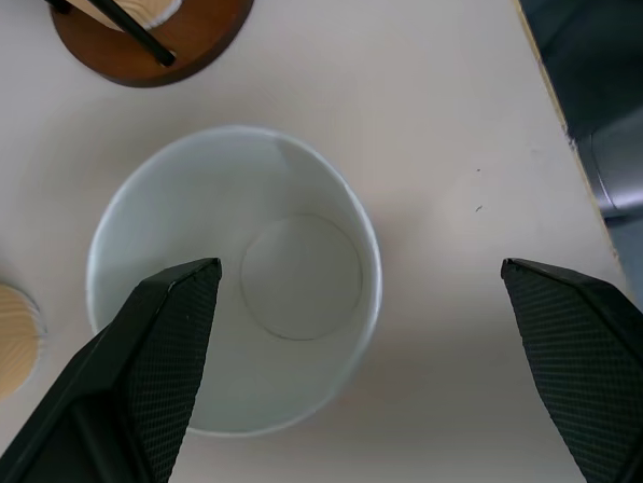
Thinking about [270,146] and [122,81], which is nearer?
[270,146]

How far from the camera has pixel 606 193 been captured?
1.157ft

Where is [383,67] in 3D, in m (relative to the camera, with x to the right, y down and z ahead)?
(0.026, -0.072, 0.175)

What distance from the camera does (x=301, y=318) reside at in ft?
0.569

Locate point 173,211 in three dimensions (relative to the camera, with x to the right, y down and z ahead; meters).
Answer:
(-0.043, -0.009, 0.124)

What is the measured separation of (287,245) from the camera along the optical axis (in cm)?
17.7

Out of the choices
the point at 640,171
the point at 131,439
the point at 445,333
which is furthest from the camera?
the point at 640,171

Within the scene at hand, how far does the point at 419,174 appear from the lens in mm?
171

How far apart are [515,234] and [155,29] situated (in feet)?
0.572

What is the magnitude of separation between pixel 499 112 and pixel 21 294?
0.227 meters

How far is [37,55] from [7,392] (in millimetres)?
164

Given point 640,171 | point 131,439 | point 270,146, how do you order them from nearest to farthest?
1. point 131,439
2. point 270,146
3. point 640,171

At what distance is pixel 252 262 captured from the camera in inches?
7.06

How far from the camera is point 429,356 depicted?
0.546 ft

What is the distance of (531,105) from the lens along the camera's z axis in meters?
0.163

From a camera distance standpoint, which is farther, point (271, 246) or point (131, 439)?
point (271, 246)

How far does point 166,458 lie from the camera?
0.070 metres

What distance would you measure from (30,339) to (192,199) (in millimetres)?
136

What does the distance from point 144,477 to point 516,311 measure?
8.3 cm

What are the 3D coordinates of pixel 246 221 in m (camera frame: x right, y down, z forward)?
(-0.029, -0.008, 0.163)

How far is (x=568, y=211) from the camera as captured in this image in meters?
0.159

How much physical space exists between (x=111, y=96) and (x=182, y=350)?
0.168 m

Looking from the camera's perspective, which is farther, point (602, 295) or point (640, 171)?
point (640, 171)
